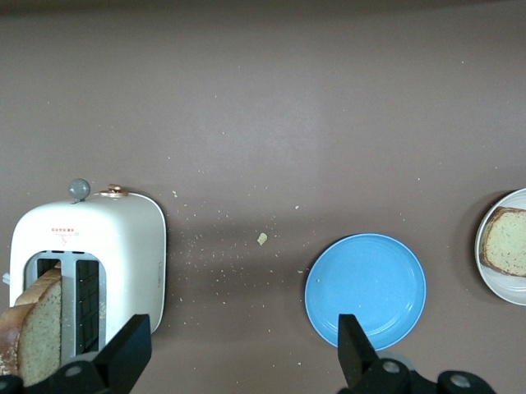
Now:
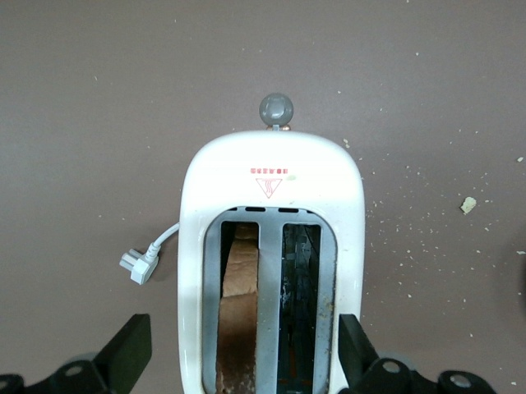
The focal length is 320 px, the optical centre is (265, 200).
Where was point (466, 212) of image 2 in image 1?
[261, 243]
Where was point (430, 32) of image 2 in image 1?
[232, 118]
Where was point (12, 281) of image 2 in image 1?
out of view
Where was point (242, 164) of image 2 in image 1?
[47, 225]
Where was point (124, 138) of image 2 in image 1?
[10, 186]
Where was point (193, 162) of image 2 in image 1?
[18, 224]
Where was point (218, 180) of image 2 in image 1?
[32, 234]
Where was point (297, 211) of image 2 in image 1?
[84, 253]
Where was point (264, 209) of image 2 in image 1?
[63, 252]
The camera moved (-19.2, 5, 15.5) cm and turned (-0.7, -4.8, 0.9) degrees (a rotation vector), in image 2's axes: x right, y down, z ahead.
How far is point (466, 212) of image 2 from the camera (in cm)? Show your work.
Match in image 1: (261, 243)
Lens distortion: small
With the camera's turn undone = (261, 243) rotated by (0.7, 4.8, -0.9) degrees = (288, 239)
Parallax in x = 288 - 466 = -178 px
Pixels from centre = 288 - 265 = 23 px
Depth = (focal length · move right - pixels from centre · move ahead) / parallax = (320 · (-19.2) - 23 · 15.5) / (-178) = (-6144 - 356.5) / (-178) = -6500.5 / (-178) = 36.5 cm
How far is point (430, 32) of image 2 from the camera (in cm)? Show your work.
Match in image 1: (232, 118)
Lens distortion: small
With the camera's turn undone = (232, 118) rotated by (0.7, 4.8, -0.9) degrees = (258, 115)
Parallax in x = 258 - 430 = -172 px
Pixels from centre = 258 - 265 = -7 px
Depth = (focal length · move right - pixels from centre · move ahead) / parallax = (320 · (-19.2) - (-7) · 15.5) / (-172) = (-6144 - (-108.5)) / (-172) = -6035.5 / (-172) = 35.1 cm
